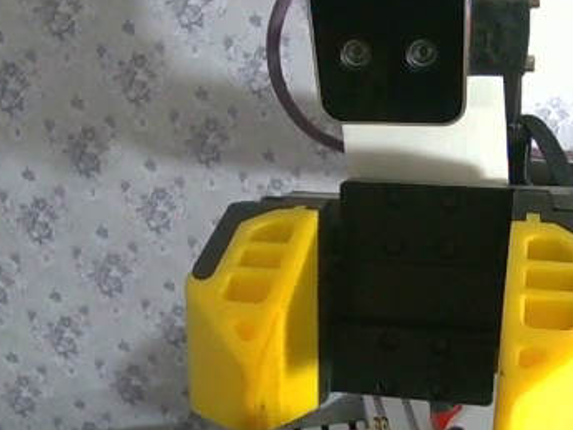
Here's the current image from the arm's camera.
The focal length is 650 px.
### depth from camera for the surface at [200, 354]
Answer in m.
It's about 0.146 m away.

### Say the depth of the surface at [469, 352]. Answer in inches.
7.5 in or so.

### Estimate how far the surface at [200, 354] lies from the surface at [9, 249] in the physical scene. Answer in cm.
The distance is about 60.1 cm.

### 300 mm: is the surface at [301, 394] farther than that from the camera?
no

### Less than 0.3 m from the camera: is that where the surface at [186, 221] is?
no

